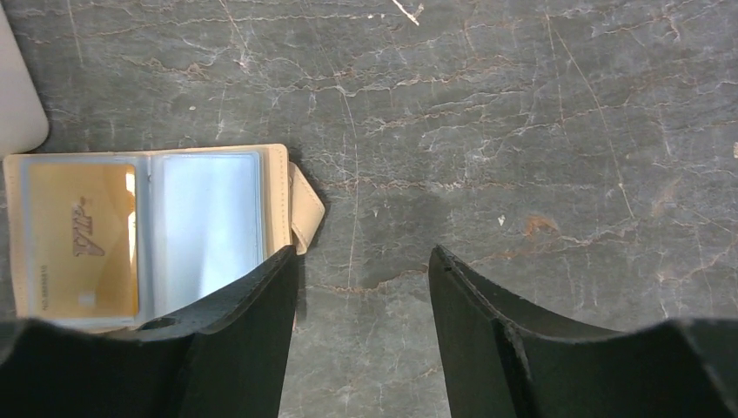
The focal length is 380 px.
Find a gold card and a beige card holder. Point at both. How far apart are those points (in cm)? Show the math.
Gold card: at (80, 209), depth ≈ 20.5 cm
Beige card holder: at (293, 206), depth ≈ 20.4 cm
Gap across the image ≈ 11.8 cm
Depth gap = 20.5 − 20.4 = 0.1 cm
Distance = √(gap across the image² + depth gap²) = √(11.8² + 0.1²) = 11.8 cm
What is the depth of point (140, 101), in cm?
21.5
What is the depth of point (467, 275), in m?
0.109
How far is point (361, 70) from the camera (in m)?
0.215
